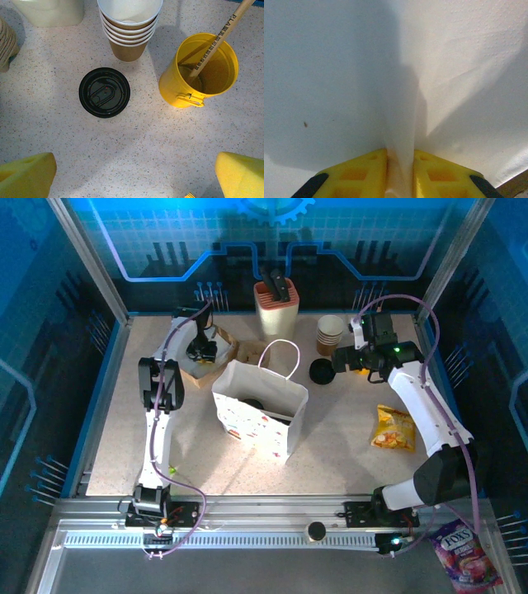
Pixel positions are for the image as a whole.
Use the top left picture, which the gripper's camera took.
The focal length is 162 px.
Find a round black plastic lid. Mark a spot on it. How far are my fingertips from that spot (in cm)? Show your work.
Where the fingertips would meet: pixel (134, 160), depth ≈ 9.3 cm
Round black plastic lid: pixel (104, 92), depth ≈ 30.0 cm
Ahead = object depth − fingertip depth = 30.0 − 9.3 = 20.7 cm
Right of the fingertips ≈ -5.3 cm
Down from the fingertips ≈ -4.9 cm
Straight-line distance = √(ahead² + right² + down²) = √(20.7² + (-5.3)² + (-4.9)²) = 21.9 cm
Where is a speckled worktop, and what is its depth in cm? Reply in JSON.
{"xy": [144, 140], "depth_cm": 31.1}
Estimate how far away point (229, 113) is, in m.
0.332
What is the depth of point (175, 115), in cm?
32.5
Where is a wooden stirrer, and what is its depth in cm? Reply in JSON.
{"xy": [213, 46], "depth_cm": 23.9}
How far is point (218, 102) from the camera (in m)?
0.336
